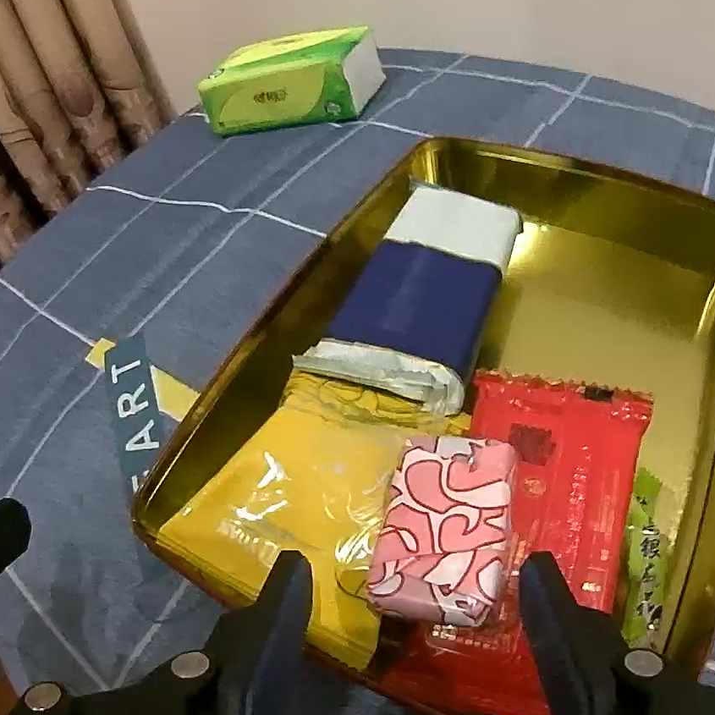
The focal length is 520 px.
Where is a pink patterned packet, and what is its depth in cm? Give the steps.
Location: (444, 532)
Opposite edges: (429, 625), (464, 437)
Size in the image = sqrt((464 - 429)^2 + (625 - 437)^2) = 191 px
Physical size ≈ 4.9 cm
Distance = focal length * physical size / size in the image = 520 * 4.9 / 191 = 13.3 cm
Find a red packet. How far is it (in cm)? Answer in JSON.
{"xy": [568, 464], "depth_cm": 15.6}
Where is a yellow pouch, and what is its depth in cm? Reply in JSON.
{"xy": [282, 482], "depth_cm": 15.2}
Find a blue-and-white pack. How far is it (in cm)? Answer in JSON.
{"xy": [416, 295], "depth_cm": 19.6}
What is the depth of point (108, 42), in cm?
56.4
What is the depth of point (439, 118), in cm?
34.9
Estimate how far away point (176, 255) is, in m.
0.299
